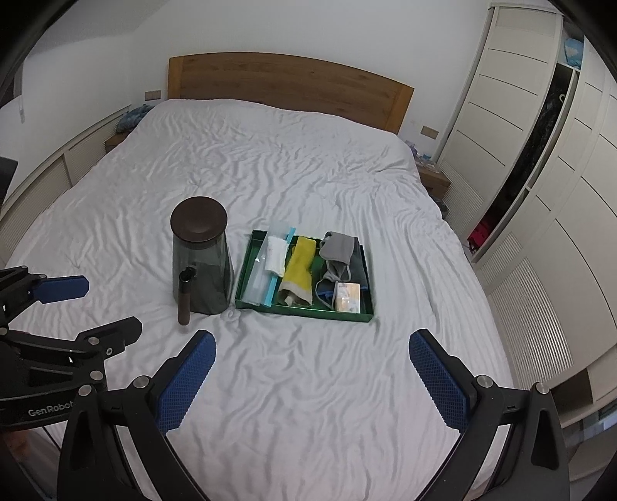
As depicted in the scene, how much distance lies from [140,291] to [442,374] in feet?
1.815

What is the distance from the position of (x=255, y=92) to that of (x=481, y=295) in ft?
5.987

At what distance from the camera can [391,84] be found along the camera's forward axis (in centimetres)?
134.2

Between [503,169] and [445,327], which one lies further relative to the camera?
[503,169]

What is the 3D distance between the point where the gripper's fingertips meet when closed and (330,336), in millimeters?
349

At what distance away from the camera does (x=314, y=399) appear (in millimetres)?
368

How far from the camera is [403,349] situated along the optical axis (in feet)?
1.520

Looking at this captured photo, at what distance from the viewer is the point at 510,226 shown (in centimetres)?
110.9

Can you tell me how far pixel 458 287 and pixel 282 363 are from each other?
0.545 metres

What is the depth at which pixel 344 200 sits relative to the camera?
31.81 inches

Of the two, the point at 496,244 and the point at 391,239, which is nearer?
the point at 391,239

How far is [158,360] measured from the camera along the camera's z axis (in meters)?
0.342

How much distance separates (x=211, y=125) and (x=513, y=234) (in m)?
1.863

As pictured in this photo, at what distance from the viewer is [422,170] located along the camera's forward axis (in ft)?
5.182

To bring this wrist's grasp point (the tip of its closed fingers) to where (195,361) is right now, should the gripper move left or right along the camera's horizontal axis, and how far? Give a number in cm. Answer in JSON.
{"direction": "left", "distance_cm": 4.9}

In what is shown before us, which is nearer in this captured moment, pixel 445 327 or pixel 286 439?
pixel 286 439

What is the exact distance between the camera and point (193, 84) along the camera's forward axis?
129.0cm

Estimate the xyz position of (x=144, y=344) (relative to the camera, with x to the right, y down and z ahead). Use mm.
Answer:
(-322, 159, 353)

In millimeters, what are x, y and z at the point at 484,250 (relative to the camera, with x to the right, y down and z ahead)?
(1204, -76, 1364)

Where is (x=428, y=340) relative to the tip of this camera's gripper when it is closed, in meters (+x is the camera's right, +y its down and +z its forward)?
(0.052, 0.000, -0.033)

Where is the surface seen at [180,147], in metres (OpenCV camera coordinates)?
(-0.621, -0.537, 0.902)

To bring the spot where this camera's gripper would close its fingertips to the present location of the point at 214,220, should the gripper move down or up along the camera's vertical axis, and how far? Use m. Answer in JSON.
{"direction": "up", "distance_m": 0.096}

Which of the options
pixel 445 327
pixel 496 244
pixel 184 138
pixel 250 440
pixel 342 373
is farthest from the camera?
pixel 496 244

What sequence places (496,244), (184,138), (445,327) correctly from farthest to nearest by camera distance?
(496,244), (184,138), (445,327)

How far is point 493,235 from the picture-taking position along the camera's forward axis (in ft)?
4.207

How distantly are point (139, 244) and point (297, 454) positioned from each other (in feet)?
1.954

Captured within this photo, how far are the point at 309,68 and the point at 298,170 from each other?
3.495ft
